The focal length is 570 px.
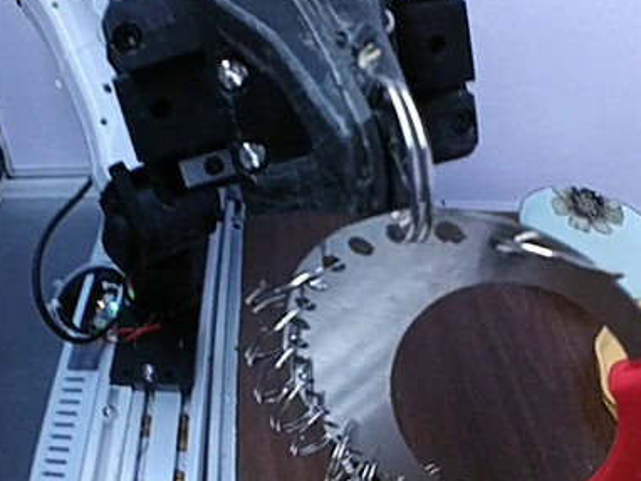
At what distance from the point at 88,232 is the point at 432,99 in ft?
1.64

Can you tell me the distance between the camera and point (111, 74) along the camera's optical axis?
388 mm

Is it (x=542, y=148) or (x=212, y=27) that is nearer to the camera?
(x=212, y=27)

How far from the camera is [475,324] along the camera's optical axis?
0.51m

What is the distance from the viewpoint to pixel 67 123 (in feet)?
1.99

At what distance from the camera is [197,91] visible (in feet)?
0.49

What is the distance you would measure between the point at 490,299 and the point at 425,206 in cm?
48.6

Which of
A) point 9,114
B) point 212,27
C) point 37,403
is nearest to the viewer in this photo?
point 212,27

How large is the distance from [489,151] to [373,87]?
0.64 meters

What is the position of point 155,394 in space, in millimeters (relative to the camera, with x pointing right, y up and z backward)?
(-132, -123, -431)

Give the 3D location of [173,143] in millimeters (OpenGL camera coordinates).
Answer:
(-41, 27, -155)

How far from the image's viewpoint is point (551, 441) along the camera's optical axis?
16.44 inches

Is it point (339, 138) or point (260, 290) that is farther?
point (260, 290)

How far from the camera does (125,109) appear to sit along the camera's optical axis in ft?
0.48

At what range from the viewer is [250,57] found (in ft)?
0.39

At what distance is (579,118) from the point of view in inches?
25.80

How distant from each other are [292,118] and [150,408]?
1.167 feet
